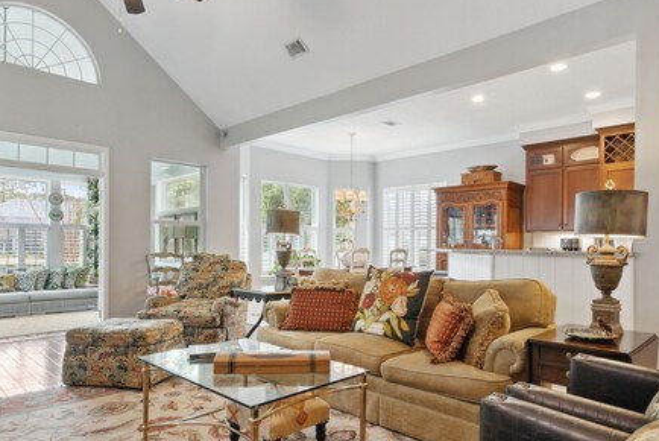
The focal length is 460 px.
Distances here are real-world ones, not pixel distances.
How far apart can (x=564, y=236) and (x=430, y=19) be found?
4.26 meters

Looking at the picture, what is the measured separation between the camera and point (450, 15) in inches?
153

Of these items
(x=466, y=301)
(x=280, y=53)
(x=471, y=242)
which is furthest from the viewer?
(x=471, y=242)

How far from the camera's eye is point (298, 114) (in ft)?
19.2

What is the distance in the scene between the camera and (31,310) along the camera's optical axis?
24.6ft

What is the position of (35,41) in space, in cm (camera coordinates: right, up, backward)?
(-339, 205, -549)

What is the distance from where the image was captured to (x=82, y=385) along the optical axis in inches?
140

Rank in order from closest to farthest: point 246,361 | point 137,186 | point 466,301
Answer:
point 246,361, point 466,301, point 137,186

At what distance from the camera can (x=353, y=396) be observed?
9.82 ft

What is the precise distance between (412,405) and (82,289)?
736cm

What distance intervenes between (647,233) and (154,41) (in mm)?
5764

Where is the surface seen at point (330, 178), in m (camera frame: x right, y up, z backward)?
(0.02, 0.85, -9.59)

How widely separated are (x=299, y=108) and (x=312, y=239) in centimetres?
397

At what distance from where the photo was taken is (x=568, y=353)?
232 centimetres

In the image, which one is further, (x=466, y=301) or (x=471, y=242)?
(x=471, y=242)

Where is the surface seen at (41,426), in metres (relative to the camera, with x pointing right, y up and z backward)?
(-1.76, -1.26, -2.80)

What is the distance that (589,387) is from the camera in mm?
1886

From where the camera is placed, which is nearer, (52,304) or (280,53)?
(280,53)

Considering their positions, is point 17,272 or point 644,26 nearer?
point 644,26

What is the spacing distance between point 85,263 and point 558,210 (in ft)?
28.5

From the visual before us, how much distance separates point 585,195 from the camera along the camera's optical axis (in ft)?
8.48

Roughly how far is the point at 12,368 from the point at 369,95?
4.31m

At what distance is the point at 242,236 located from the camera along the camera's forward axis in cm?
825
